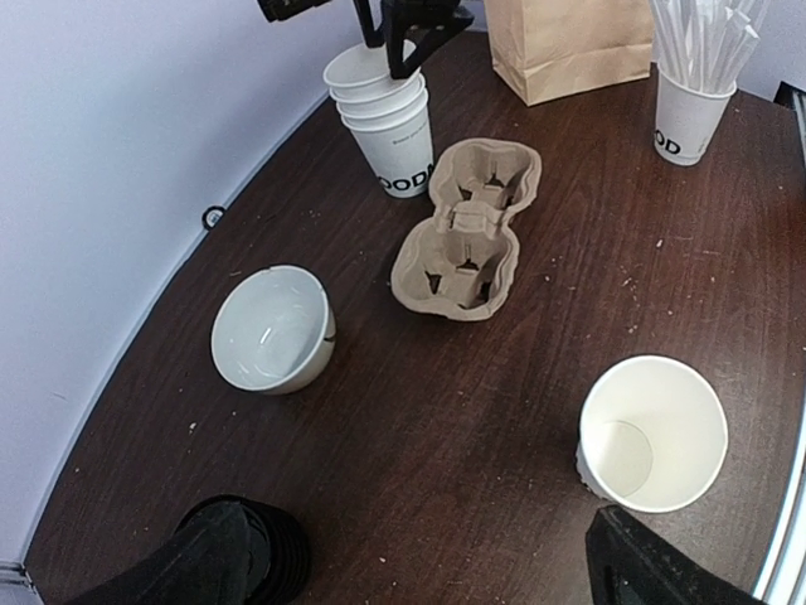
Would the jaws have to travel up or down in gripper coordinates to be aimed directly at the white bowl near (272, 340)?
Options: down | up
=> down
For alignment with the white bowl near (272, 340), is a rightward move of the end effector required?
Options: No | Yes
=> No
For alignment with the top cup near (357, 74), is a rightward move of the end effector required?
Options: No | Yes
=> No
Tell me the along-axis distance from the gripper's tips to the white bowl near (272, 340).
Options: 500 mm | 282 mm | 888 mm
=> 282 mm
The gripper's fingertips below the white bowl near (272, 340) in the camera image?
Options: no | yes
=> yes
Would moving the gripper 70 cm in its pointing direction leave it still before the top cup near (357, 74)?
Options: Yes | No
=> No
